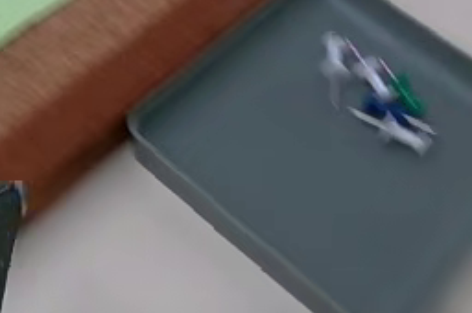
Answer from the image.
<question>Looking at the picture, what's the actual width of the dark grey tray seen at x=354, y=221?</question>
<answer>9 centimetres</answer>
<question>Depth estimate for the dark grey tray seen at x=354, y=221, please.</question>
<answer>20 centimetres</answer>
